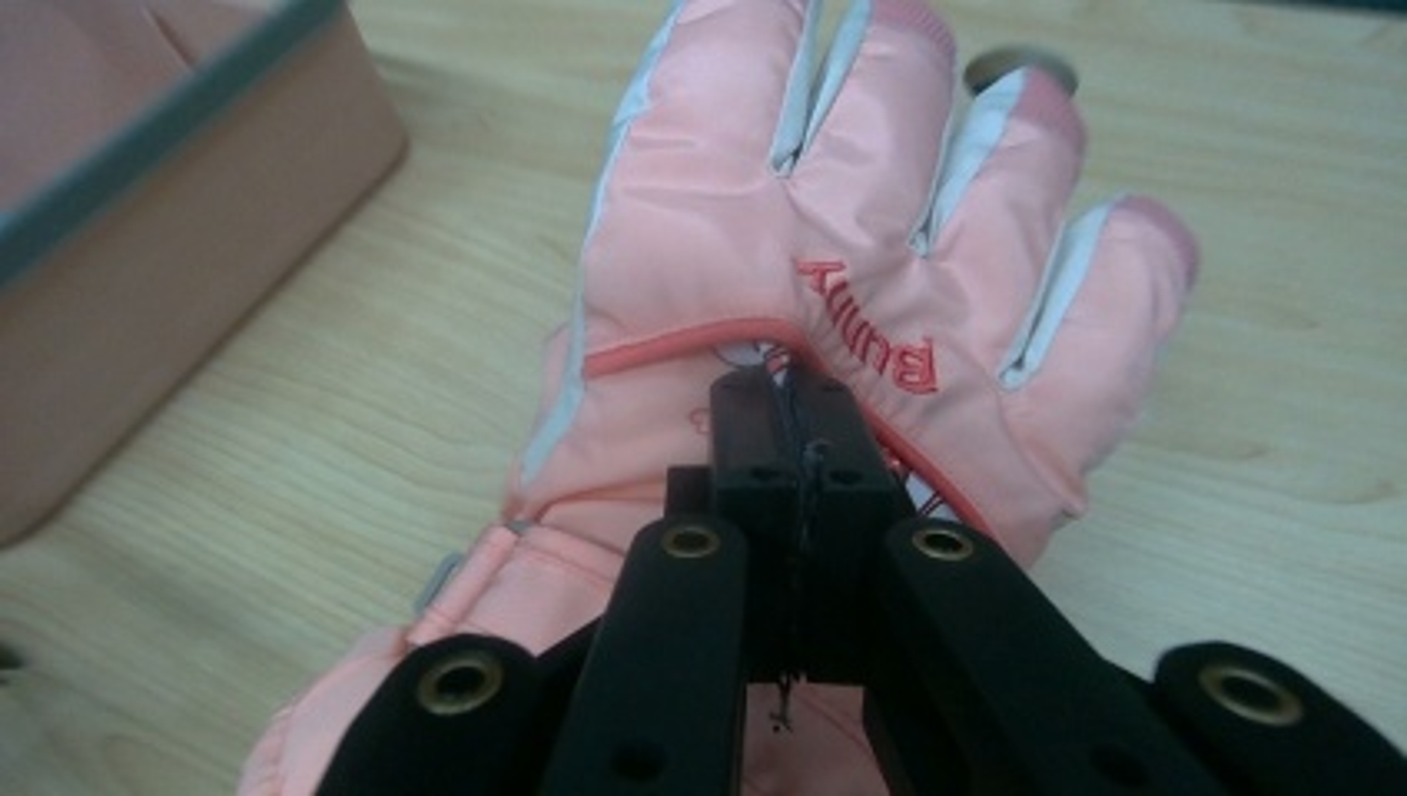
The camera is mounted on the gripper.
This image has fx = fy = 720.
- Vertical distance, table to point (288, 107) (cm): 5.9
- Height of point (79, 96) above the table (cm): 2.6
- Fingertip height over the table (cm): 11.9
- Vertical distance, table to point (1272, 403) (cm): 0.0
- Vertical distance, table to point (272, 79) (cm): 7.1
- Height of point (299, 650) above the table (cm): 0.0
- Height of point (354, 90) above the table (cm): 4.5
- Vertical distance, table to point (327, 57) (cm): 6.3
